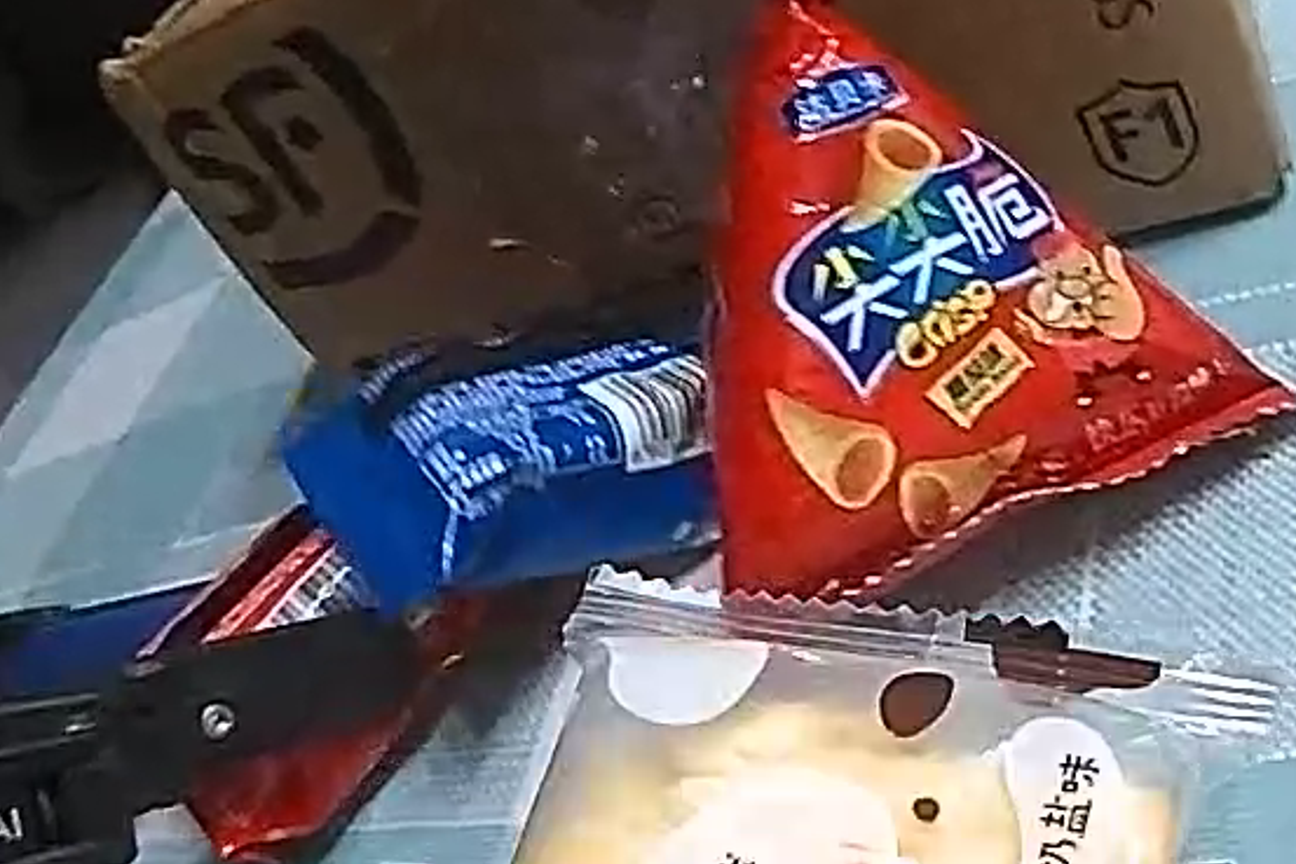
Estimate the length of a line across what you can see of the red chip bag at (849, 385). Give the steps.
True size ≈ 6.0 cm
Edge pixels: (723, 517), (1041, 186)
Size in pixels = √((1041 - 723)² + (517 - 186)²) = 459 px
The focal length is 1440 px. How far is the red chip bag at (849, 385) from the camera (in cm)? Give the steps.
Depth = focal length · true size / size in pixels = 1440 · 6.0 / 459 = 18.8 cm
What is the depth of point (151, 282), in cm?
51.1
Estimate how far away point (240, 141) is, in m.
0.24
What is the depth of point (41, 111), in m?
2.25
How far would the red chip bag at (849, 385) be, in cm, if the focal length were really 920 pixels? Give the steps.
Depth = focal length · true size / size in pixels = 920 · 6.0 / 459 = 12.0 cm
